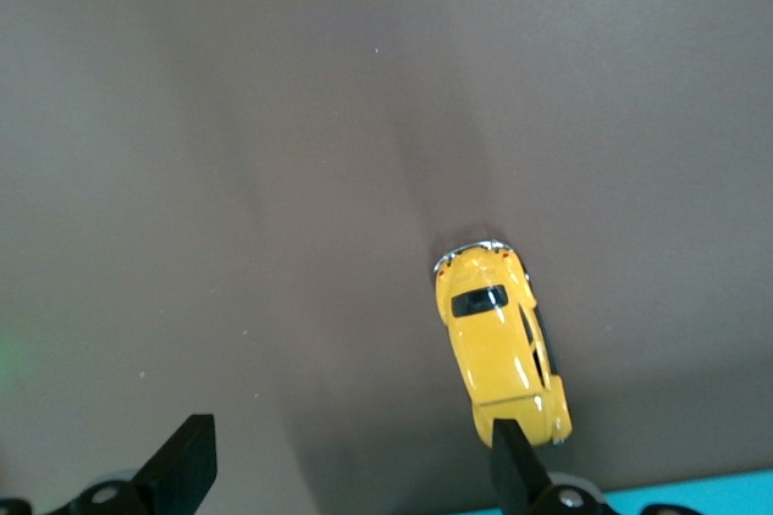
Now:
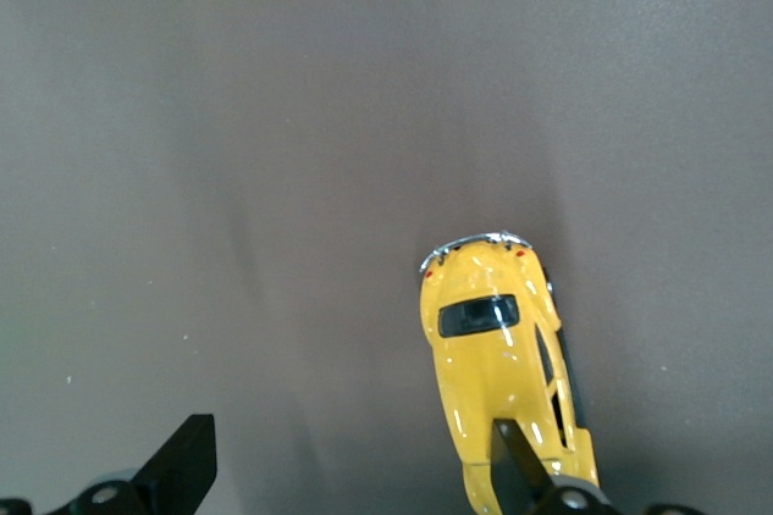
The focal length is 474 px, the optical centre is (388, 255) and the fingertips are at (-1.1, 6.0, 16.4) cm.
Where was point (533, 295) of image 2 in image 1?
[516, 284]
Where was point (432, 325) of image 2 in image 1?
[446, 309]
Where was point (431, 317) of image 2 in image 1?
[445, 304]
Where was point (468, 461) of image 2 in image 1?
[477, 403]
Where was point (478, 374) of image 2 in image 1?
[481, 342]
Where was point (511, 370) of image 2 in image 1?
[503, 337]
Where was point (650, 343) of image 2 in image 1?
[598, 311]
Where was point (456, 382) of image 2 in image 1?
[466, 349]
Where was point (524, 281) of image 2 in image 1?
[509, 274]
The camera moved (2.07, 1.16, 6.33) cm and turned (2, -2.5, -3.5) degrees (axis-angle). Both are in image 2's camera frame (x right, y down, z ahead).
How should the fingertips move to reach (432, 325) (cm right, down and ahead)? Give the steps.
In image 1: (446, 309)
Lens distortion: small
Corrected for the turn = (446, 309) rotated by (-2, 2.5, 3.5) degrees = (463, 330)
Parallax in x = 463 - 432 = 31 px
Pixels from centre = 463 - 388 = 75 px
Depth = (focal length * move right - pixels from centre * move ahead) / parallax = (474 * 2.07 - 75 * 6.33) / 31 = (981.18 - 474.75) / 31 = 506.43 / 31 = 16.3 cm
Right of the camera = (x - centre x) * depth / focal length = (432 - 388) * 16.3 / 474 = 1.5 cm
Down from the camera = (y - centre y) * depth / focal length = (325 - 255) * 16.3 / 474 = 2.4 cm
From the fingertips = (right, down, depth) - fingertips = (1.5, 2.4, 16.3) - (-1.1, 6.0, 16.4) = (2.6, -3.6, -0.1) cm
Would closing now pinch that exact spot? no
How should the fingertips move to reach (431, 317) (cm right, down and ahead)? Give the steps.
In image 1: (445, 304)
Lens distortion: small
Corrected for the turn = (445, 304) rotated by (-2, 2.5, 3.5) degrees = (463, 325)
Parallax in x = 463 - 431 = 32 px
Pixels from centre = 463 - 388 = 75 px
Depth = (focal length * move right - pixels from centre * move ahead) / parallax = (474 * 2.07 - 75 * 6.33) / 32 = (981.18 - 474.75) / 32 = 506.43 / 32 = 15.8 cm
Right of the camera = (x - centre x) * depth / focal length = (431 - 388) * 15.8 / 474 = 1.4 cm
Down from the camera = (y - centre y) * depth / focal length = (317 - 255) * 15.8 / 474 = 2.1 cm
From the fingertips = (right, down, depth) - fingertips = (1.4, 2.1, 15.8) - (-1.1, 6.0, 16.4) = (2.5, -3.9, -0.6) cm
Would closing now pinch that exact spot? no
